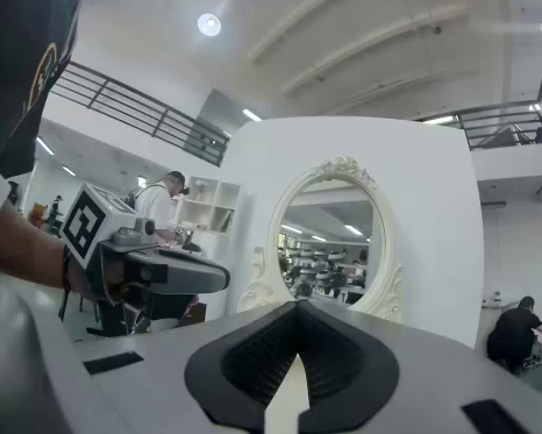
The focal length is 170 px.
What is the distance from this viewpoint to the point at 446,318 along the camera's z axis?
524 millimetres

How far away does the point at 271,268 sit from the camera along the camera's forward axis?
641 millimetres

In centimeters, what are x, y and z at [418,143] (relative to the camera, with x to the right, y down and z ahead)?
(93.6, -48.3, 83.7)

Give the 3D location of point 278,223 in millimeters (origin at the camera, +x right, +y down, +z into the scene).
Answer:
(28, 27, 666)

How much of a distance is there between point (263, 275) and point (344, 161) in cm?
57.0

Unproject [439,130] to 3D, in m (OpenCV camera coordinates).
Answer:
(1.082, -0.577, 0.757)

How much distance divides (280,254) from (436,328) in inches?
33.79

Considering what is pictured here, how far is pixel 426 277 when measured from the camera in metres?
0.644

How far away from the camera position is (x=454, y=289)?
539 millimetres

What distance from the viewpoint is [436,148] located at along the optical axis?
747 mm

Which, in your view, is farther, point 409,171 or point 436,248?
point 409,171

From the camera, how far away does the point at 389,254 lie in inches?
24.15

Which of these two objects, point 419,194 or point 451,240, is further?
point 419,194

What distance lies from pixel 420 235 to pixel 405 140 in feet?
2.188

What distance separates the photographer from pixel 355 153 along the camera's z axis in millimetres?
1147

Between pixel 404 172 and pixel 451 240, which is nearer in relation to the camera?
pixel 451 240

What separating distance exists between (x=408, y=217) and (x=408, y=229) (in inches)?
2.92

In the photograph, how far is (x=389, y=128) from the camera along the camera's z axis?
1014 mm

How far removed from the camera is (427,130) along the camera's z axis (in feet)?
2.668

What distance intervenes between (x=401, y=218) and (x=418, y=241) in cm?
15.9

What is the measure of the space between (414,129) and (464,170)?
450 millimetres
